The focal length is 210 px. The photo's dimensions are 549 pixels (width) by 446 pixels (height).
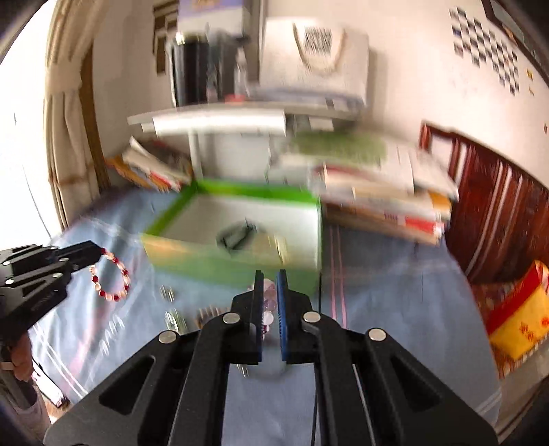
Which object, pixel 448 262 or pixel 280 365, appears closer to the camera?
pixel 280 365

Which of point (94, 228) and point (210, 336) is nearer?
point (210, 336)

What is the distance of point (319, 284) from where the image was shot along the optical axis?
317 mm

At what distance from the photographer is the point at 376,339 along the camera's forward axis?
0.198 ft

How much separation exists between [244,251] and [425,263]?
0.355 meters

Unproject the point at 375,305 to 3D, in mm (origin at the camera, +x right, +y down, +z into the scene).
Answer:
(153, 122, 267)

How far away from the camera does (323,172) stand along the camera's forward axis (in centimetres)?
42.5

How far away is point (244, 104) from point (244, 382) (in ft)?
1.280

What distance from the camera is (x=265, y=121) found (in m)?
0.293

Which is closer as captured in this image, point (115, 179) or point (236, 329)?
point (236, 329)

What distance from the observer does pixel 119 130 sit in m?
0.548

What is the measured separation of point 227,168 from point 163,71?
41.9cm

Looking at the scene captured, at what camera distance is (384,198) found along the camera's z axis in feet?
1.149

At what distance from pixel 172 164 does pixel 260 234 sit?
1.205 feet

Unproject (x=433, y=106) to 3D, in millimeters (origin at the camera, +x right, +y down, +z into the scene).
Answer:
(482, -347, 418)

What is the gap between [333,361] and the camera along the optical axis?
0.171 ft

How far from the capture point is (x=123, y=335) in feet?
0.710

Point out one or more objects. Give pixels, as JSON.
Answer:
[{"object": "red bead bracelet", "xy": [110, 276]}]
